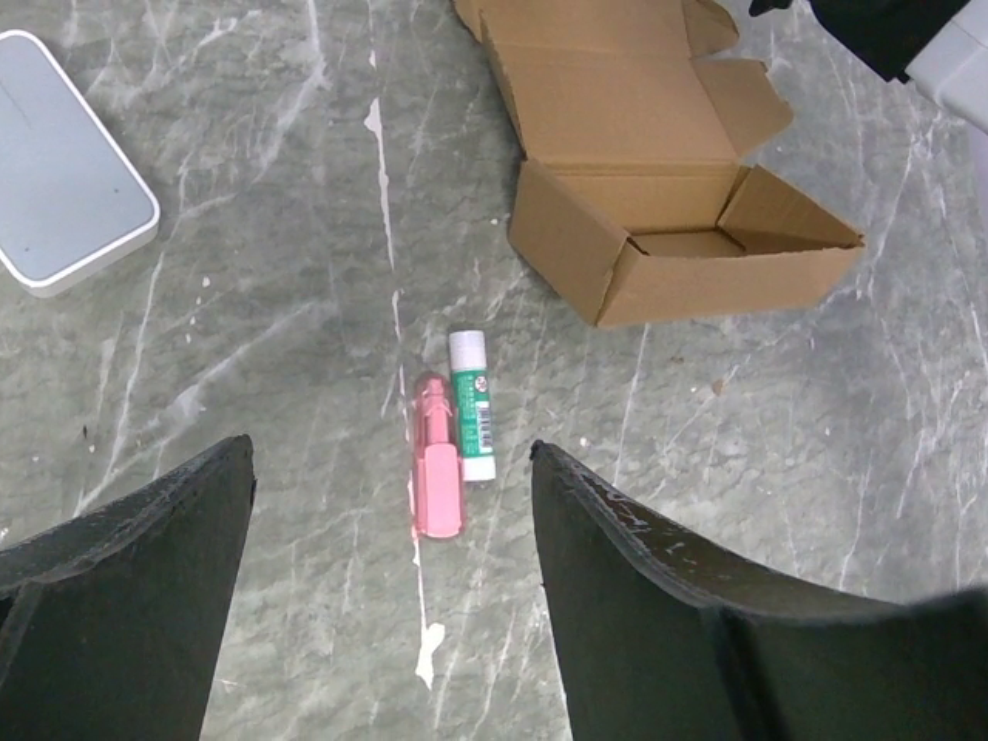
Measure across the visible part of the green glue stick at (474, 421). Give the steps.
Real size ≈ 8.0 cm
Opposite edges: (465, 332), (480, 480)
Apparent size = √((480 − 465)² + (480 − 332)²) = 149 px
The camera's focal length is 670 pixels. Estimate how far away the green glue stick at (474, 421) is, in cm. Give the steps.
Distance = focal length × real size / apparent size = 670 × 8.0 / 149 = 36.0 cm
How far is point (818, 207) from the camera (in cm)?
39.4
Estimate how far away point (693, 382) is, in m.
0.450
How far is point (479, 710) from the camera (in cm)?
36.2
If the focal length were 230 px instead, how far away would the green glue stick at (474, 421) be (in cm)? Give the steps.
Distance = focal length × real size / apparent size = 230 × 8.0 / 149 = 12.3 cm
